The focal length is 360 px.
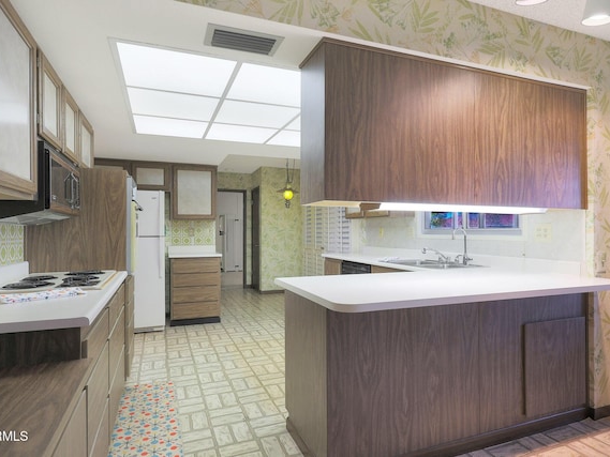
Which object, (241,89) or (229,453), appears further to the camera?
(241,89)

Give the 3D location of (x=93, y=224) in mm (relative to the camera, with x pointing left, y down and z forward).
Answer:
(1733, -35, 2873)

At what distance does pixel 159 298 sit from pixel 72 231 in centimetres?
168

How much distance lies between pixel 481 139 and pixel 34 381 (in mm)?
2377

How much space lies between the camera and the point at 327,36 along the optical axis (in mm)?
1719

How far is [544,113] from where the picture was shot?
230cm

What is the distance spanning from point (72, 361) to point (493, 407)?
2.13m

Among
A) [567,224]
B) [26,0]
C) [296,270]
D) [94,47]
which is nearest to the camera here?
[26,0]

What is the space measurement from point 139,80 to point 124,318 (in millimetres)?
1775

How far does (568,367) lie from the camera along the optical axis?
2269 millimetres

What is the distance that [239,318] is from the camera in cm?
496

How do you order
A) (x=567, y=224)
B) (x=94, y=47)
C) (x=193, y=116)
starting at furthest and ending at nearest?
(x=193, y=116) > (x=567, y=224) > (x=94, y=47)

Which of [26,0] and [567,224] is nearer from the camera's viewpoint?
[26,0]

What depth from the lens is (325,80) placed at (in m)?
1.73

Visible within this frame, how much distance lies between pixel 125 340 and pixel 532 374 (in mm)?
2851

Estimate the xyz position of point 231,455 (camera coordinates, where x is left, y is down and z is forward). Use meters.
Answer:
(0.40, 1.24, 1.93)

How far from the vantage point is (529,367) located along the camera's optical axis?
212 cm

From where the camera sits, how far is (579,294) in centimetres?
235

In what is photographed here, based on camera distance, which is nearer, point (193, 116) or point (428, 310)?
point (428, 310)

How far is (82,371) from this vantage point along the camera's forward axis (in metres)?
1.22

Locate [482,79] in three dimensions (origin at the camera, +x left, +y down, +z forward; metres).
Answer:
(-1.04, -0.87, 2.13)

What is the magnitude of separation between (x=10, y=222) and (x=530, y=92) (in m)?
3.40

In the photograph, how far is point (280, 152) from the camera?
4675 millimetres
